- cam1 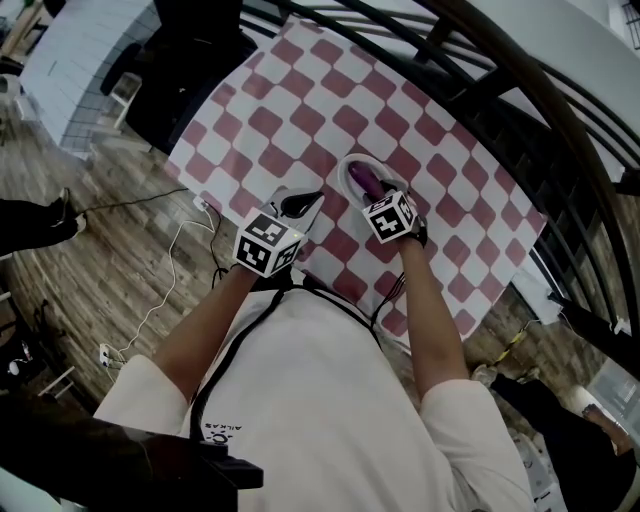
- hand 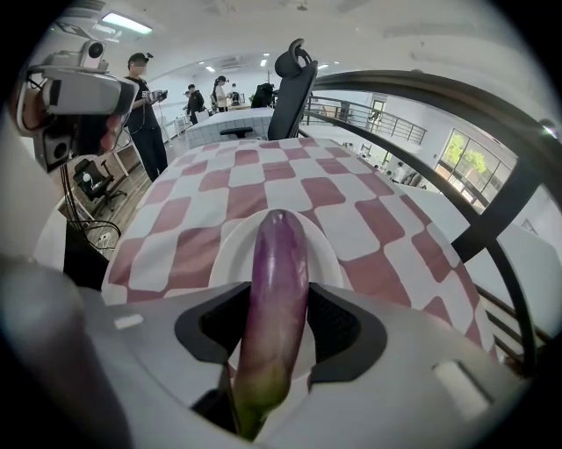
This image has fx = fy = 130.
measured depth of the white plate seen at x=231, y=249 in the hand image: 14.4 cm
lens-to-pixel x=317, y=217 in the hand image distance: 19.3 cm
